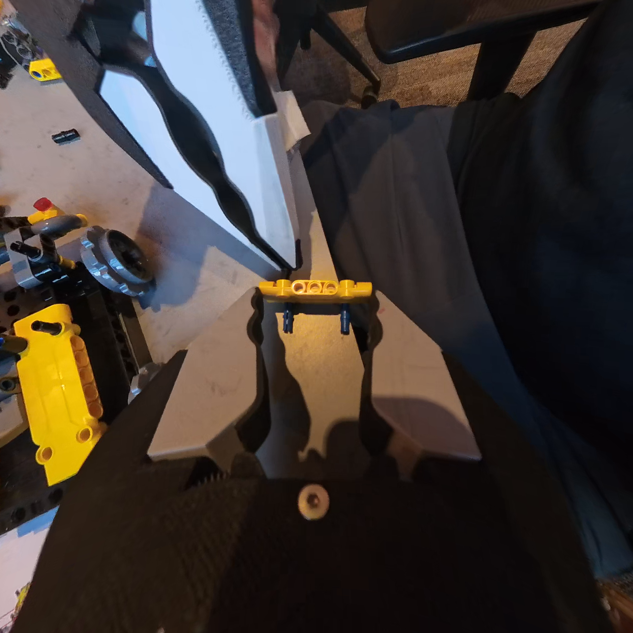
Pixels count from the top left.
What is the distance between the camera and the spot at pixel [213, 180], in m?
0.118 m

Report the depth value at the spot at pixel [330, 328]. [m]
0.152 m

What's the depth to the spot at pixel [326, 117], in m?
0.294 m

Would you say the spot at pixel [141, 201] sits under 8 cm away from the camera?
No

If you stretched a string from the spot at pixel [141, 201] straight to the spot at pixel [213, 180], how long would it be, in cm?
9.2 cm

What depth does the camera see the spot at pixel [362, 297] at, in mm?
134 mm

